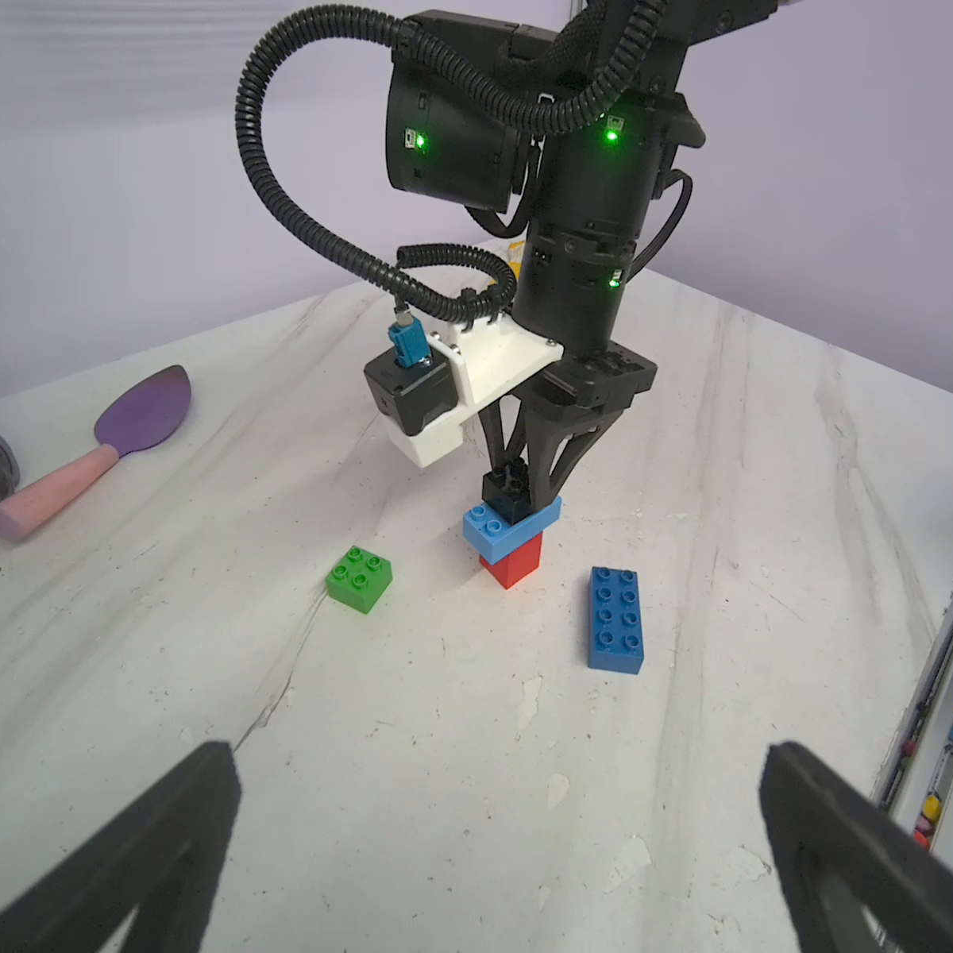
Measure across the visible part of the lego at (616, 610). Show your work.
Real size: about 6.7 cm
Edges: (616, 671), (617, 569)
Apparent size = sqrt((617 - 616)^2 + (671 - 569)^2) = 102 px
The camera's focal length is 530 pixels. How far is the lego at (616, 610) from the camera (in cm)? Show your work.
Distance = focal length * real size / apparent size = 530 * 6.7 / 102 = 34.8 cm
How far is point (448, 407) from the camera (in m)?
0.26
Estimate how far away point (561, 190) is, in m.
0.25
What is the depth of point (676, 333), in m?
0.69
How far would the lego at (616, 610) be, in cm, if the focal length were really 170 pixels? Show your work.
Distance = focal length * real size / apparent size = 170 * 6.7 / 102 = 11.2 cm
